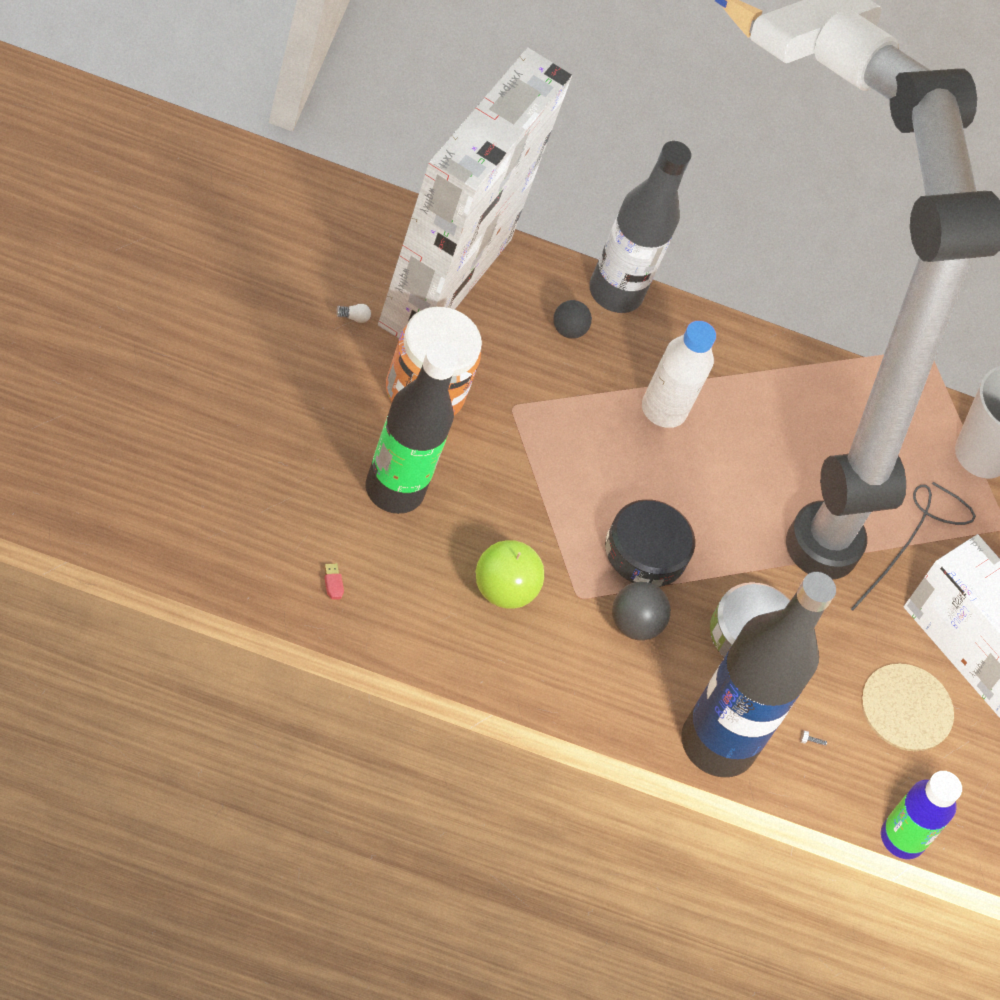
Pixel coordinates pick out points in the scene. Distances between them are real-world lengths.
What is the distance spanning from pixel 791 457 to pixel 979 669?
11.69 inches

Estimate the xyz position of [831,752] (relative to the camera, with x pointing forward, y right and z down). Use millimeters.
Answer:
(2571, 320, 243)

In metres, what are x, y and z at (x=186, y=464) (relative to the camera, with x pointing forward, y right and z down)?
(2.580, -0.303, -0.034)

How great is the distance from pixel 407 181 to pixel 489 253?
1.326 m

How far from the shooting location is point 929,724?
102.64 inches

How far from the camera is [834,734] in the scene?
2582 mm

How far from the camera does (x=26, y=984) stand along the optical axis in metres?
2.826

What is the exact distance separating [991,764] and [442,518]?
1.928ft

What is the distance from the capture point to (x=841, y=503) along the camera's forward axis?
2564mm

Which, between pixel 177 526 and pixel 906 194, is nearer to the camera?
pixel 177 526

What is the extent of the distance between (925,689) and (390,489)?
56.3cm

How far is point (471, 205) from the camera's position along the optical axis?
2.511m

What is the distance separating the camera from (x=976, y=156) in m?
4.331

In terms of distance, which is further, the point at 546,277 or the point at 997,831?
the point at 546,277

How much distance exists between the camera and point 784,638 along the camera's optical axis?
234.7 centimetres

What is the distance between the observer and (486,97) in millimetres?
2550

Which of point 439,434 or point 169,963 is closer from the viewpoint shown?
point 439,434
